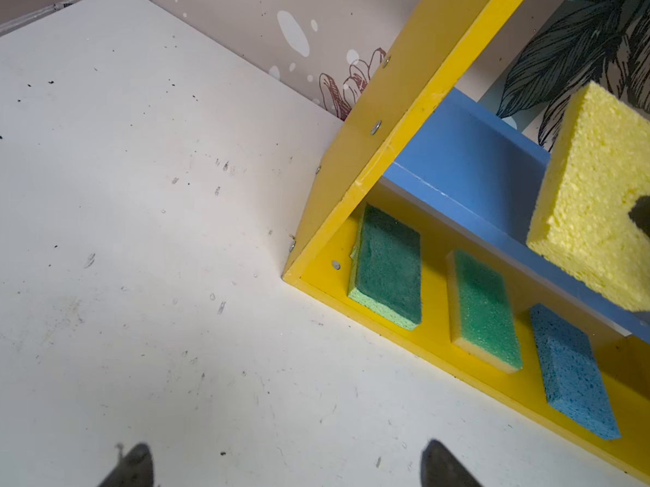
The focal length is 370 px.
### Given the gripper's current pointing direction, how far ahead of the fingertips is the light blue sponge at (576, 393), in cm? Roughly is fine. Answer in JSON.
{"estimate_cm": 21}

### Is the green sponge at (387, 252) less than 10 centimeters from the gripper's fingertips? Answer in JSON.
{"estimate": false}

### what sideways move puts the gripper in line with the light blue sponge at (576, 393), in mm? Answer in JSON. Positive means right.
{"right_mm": 297}

